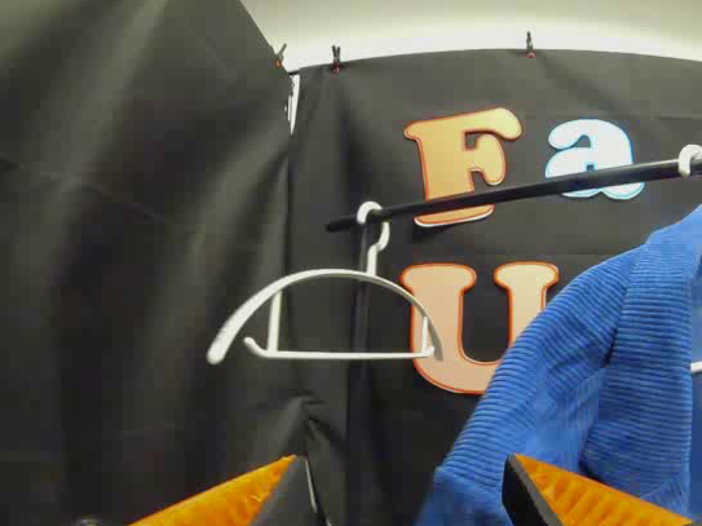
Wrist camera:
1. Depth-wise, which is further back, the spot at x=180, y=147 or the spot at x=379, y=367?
the spot at x=379, y=367
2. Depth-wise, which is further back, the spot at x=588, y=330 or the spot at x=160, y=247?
the spot at x=160, y=247
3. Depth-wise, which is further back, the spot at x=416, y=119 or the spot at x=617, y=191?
the spot at x=416, y=119
